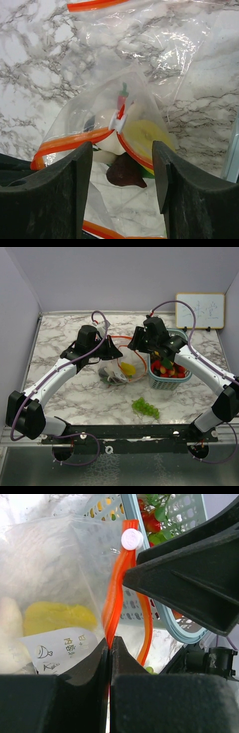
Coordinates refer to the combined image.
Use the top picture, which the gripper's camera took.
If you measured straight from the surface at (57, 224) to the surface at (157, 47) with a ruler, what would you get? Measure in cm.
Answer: Roughly 32.8 centimetres in a straight line.
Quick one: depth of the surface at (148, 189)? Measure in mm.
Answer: Close to 373 millimetres.
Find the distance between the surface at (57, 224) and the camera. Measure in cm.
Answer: The surface at (57, 224) sits about 7.6 centimetres away.
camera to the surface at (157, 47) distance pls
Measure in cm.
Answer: It's roughly 34.2 centimetres from the lens.
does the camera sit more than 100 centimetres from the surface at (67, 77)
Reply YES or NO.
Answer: NO
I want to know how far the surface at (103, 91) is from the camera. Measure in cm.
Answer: That's 39.5 centimetres.
